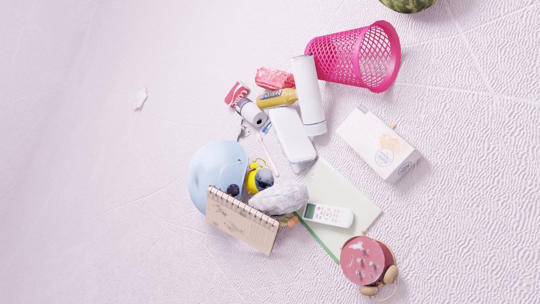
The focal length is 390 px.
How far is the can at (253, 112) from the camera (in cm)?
131.9
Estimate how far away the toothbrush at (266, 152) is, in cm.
125.1
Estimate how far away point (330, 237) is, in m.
1.05
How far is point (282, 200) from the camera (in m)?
1.02
